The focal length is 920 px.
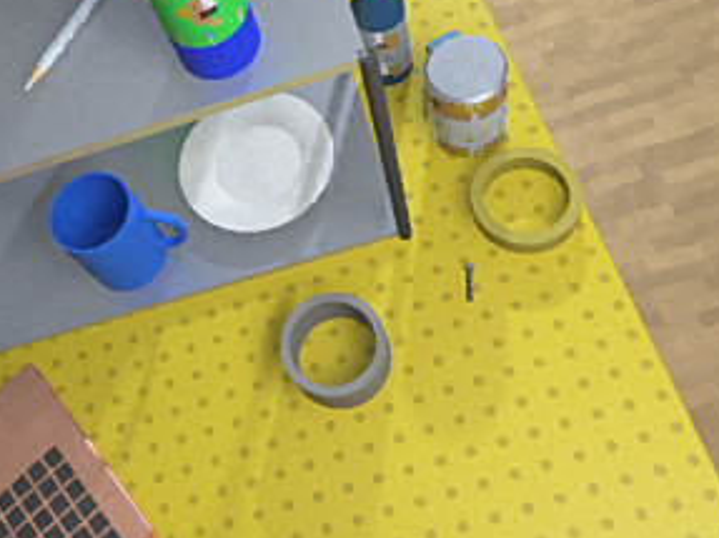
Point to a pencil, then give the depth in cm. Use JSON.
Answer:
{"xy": [78, 16], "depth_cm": 64.3}

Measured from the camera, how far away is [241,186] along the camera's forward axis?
91.3 cm

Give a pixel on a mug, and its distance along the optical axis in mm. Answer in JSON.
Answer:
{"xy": [98, 218], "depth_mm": 895}

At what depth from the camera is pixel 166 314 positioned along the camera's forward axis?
0.890 m

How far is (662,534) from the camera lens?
2.545 ft

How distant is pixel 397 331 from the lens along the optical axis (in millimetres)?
857

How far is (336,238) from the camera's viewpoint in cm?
88.4

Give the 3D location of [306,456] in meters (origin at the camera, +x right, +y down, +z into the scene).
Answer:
(-0.048, 0.163, 0.827)

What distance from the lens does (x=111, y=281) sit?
34.01 inches

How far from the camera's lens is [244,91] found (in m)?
0.610

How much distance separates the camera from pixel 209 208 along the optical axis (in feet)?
2.947
